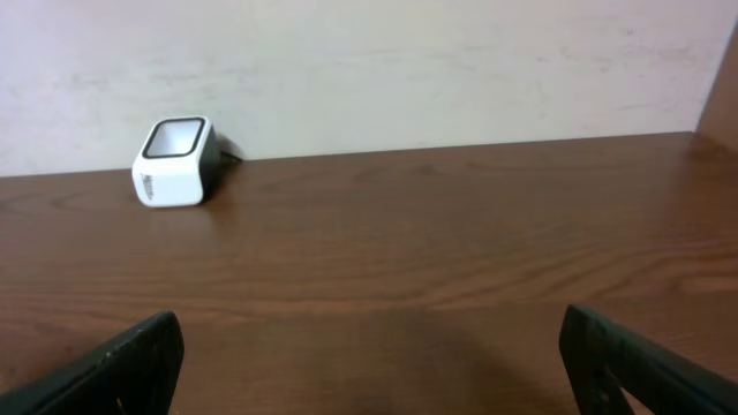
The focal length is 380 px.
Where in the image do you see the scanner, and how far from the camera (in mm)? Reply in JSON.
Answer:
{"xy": [175, 161], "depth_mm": 473}

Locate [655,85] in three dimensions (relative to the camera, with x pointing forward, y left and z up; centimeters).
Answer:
(56.3, -44.0, 18.3)

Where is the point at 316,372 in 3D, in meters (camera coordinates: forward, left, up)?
(0.270, 0.036, -0.121)

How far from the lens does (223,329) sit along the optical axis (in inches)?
12.27

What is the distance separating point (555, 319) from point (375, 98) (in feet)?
1.30

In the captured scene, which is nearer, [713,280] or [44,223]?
[713,280]

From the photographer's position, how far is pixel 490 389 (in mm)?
250

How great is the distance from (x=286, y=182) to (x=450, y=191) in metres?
0.23

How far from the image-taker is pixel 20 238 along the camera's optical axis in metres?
0.45

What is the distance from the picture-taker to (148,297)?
1.145ft

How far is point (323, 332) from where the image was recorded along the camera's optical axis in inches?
11.89

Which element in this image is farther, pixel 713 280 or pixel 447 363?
pixel 713 280

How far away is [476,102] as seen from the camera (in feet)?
1.88

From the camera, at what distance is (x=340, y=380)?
0.865ft

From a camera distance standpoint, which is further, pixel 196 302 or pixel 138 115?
pixel 138 115

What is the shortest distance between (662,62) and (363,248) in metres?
0.53

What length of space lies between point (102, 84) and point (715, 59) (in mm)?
906

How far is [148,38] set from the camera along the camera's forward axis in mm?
521
